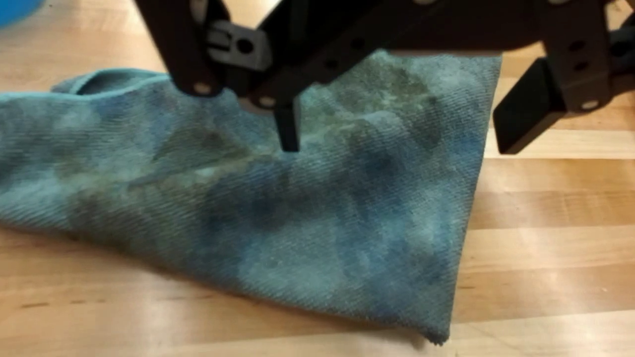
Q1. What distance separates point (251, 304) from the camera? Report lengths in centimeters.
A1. 15.9

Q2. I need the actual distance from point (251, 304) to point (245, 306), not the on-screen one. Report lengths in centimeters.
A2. 0.3

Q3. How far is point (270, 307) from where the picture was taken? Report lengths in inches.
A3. 6.3

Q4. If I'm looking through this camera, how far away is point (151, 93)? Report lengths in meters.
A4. 0.170

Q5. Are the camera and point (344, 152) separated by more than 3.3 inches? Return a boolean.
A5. true

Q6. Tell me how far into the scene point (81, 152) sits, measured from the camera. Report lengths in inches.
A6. 6.3

